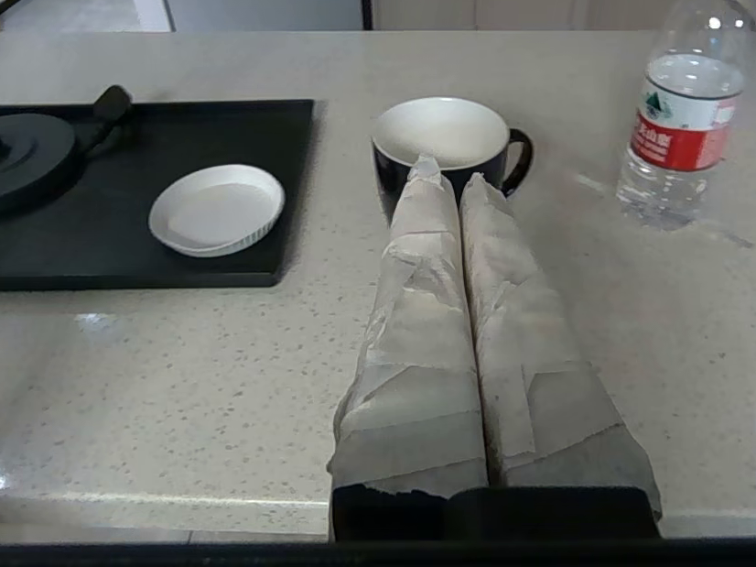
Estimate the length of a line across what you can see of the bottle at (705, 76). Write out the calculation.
Actual size ≈ 5.7 cm
Edge pixels: (649, 58), (741, 88)
Size in pixels = √((741 − 649)² + (88 − 58)²) = 97 px
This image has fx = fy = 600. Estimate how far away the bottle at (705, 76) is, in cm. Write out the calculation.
Depth = focal length × actual size / size in pixels = 600 × 5.7 / 97 = 35.3 cm
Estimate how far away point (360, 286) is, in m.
0.413
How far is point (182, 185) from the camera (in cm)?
47.1
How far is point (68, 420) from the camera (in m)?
0.343
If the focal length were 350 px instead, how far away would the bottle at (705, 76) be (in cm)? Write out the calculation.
Depth = focal length × actual size / size in pixels = 350 × 5.7 / 97 = 20.6 cm
